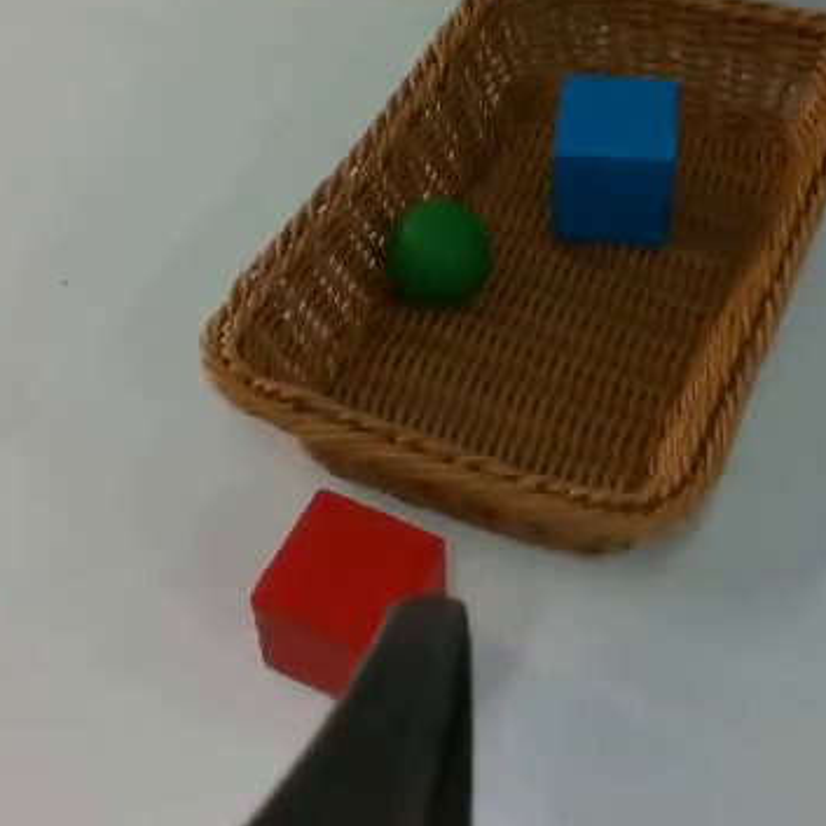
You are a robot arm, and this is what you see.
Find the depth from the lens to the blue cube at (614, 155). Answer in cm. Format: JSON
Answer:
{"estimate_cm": 57}
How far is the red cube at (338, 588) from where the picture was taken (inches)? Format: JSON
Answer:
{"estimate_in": 18}
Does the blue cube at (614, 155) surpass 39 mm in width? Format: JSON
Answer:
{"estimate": true}
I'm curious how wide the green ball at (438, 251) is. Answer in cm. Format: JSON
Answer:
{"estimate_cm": 4}
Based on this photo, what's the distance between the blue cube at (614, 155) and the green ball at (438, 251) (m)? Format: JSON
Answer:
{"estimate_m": 0.08}
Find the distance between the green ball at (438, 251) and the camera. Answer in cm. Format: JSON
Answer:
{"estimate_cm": 57}
